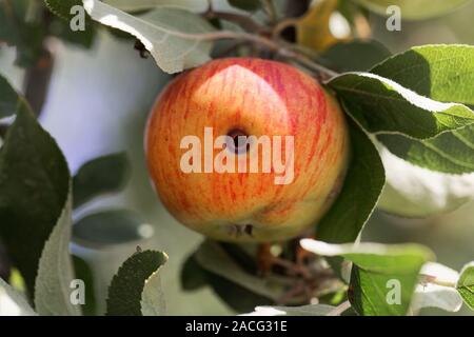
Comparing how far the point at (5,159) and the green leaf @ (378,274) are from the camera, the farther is the point at (5,159).
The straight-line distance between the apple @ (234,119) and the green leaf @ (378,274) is 9 cm.
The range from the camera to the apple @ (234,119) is 50 cm.
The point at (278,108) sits 50 cm from the camera.
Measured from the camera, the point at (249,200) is 50 cm away.
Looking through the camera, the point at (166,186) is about 52 cm away.
